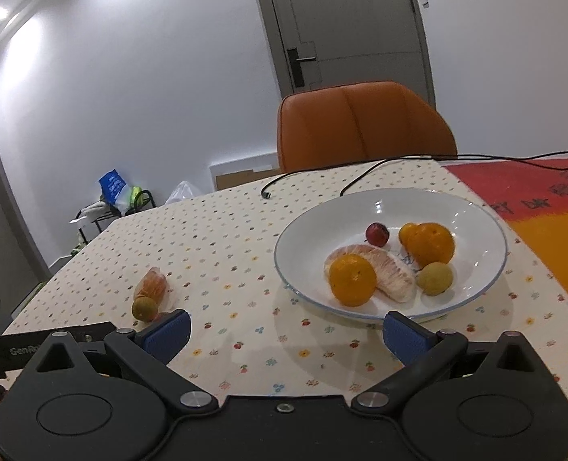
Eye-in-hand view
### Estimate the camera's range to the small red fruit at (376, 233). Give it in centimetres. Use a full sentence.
Relative to the camera, the small red fruit at (376, 233) sits at a depth of 28.1 cm.

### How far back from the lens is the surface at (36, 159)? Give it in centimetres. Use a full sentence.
In camera coordinates, the surface at (36, 159) has a depth of 181.0 cm.

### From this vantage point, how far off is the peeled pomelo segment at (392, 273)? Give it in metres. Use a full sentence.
From the lens, the peeled pomelo segment at (392, 273) is about 0.227 m away.

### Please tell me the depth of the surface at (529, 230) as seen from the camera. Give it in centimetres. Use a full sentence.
Looking through the camera, the surface at (529, 230) is about 25.8 cm away.

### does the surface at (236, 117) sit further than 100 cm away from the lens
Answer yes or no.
yes

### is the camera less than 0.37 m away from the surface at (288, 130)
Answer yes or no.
no

